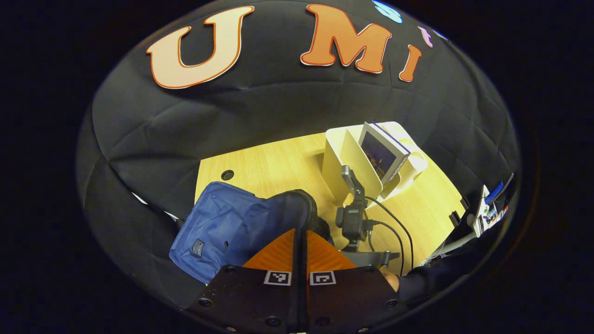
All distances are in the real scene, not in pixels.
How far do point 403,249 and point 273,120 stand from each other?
2.357 ft

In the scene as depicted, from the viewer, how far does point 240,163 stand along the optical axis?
1.991 feet

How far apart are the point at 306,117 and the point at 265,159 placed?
26.5cm

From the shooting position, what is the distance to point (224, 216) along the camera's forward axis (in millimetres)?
328

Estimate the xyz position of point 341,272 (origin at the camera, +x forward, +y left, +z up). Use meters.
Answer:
(0.063, -0.027, -0.066)

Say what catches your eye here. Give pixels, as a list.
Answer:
- cream slotted bookshelf (340, 162)

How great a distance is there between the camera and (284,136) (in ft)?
2.12

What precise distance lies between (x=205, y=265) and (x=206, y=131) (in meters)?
0.51

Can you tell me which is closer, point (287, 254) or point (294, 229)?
point (287, 254)

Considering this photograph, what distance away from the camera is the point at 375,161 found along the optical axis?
0.39 meters

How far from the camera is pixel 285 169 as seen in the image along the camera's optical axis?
58.2 centimetres

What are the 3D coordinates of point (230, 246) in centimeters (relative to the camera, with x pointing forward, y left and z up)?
(27.5, 14.6, -19.4)

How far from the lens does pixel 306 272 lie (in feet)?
0.23

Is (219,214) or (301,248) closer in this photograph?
(301,248)

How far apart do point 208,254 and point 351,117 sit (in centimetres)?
80.4

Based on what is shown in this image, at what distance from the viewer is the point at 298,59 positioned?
0.33 metres

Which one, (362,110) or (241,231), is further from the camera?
(362,110)

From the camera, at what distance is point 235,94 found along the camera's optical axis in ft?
1.28
